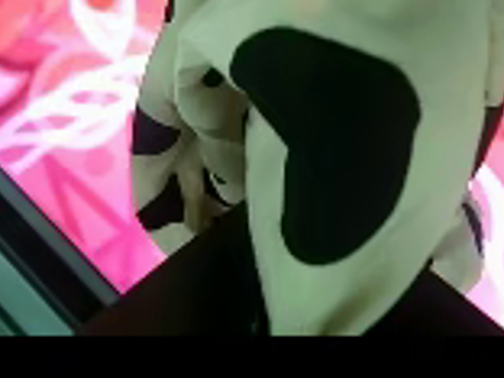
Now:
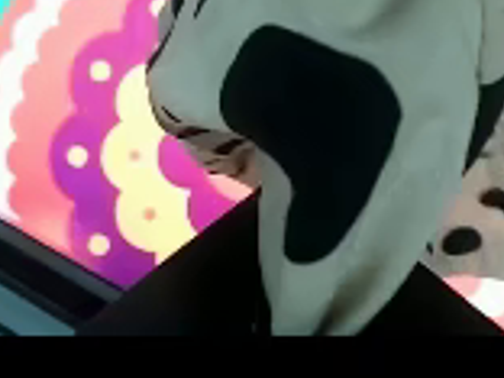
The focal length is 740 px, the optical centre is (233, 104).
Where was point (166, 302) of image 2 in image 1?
on the gripper
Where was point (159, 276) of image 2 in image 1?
on the gripper
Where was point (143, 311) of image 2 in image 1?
on the gripper
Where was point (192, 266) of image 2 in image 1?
on the gripper
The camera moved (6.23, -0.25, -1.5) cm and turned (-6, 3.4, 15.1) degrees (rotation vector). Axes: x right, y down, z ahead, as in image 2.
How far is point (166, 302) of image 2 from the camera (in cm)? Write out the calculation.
In image 1: it moves with the camera, so can't triangulate
Estimated depth ~ 11.1 cm
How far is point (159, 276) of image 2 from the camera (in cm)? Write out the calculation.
In image 1: it moves with the camera, so can't triangulate
Estimated depth ~ 12.3 cm
